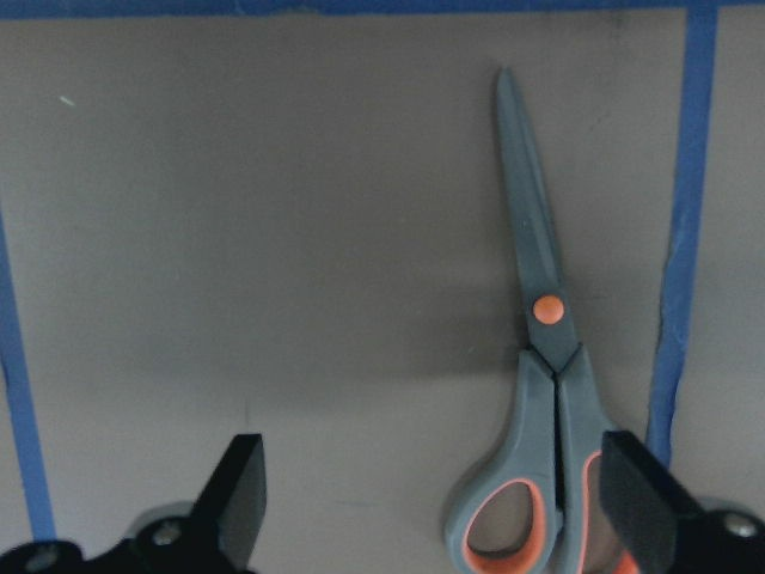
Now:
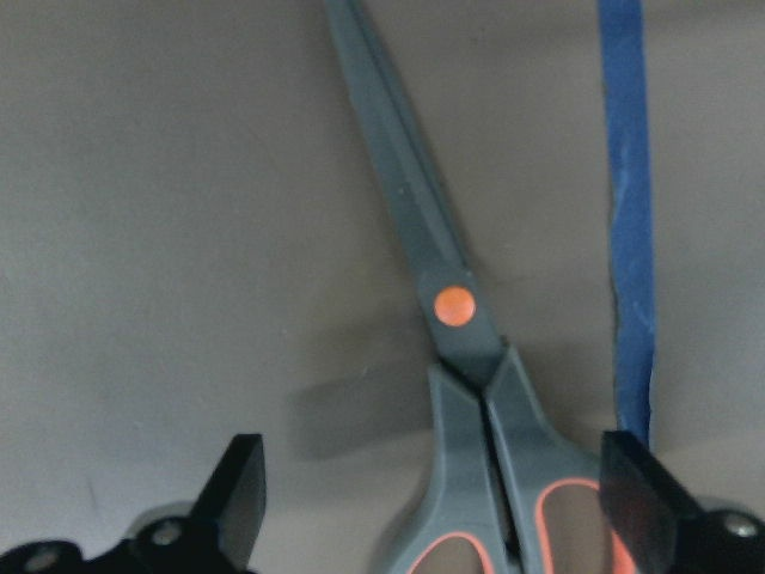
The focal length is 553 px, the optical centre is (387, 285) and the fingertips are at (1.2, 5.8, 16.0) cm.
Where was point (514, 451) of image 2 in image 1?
[574, 423]
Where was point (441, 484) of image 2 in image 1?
[516, 439]
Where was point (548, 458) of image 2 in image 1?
[596, 433]
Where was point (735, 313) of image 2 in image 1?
[745, 345]
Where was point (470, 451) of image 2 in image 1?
[542, 417]
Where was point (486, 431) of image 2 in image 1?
[556, 405]
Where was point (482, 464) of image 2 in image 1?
[549, 429]
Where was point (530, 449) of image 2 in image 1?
[585, 423]
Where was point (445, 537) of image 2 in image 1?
[513, 481]
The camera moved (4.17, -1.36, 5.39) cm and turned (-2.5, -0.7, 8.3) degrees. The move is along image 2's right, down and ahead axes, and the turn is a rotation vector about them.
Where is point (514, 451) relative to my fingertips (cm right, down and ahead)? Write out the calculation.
In image 1: (574, 423)
Lens distortion: small
Without the rotation = (574, 423) rotated by (2.5, 0.7, -8.3) degrees = (596, 370)
Parallax in x = 596 - 514 = 82 px
Pixels from centre = 596 - 387 = 209 px
Depth = (focal length · move right - pixels from centre · move ahead) / parallax = (553 · 4.17 - 209 · 5.39) / 82 = (2306.01 - 1126.51) / 82 = 1179.5 / 82 = 14.4 cm
Right of the camera = (x - centre x) · depth / focal length = (514 - 387) · 14.4 / 553 = 3.3 cm
Down from the camera = (y - centre y) · depth / focal length = (451 - 285) · 14.4 / 553 = 4.3 cm
From the fingertips = (right, down, depth) - fingertips = (3.3, 4.3, 14.4) - (1.2, 5.8, 16.0) = (2.1, -1.5, -1.6) cm
Between the fingers? maybe
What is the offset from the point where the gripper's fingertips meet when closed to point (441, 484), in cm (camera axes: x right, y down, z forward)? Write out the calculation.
In image 1: (516, 439)
Lens distortion: small
Without the rotation = (516, 439) rotated by (2.5, 0.7, -8.3) degrees = (541, 393)
Parallax in x = 541 - 441 = 100 px
Pixels from centre = 541 - 387 = 154 px
Depth = (focal length · move right - pixels from centre · move ahead) / parallax = (553 · 4.17 - 154 · 5.39) / 100 = (2306.01 - 830.06) / 100 = 1475.95 / 100 = 14.8 cm
Right of the camera = (x - centre x) · depth / focal length = (441 - 387) · 14.8 / 553 = 1.4 cm
Down from the camera = (y - centre y) · depth / focal length = (484 - 285) · 14.8 / 553 = 5.3 cm
From the fingertips = (right, down, depth) - fingertips = (1.4, 5.3, 14.8) - (1.2, 5.8, 16.0) = (0.2, -0.5, -1.2) cm
Between the fingers? yes
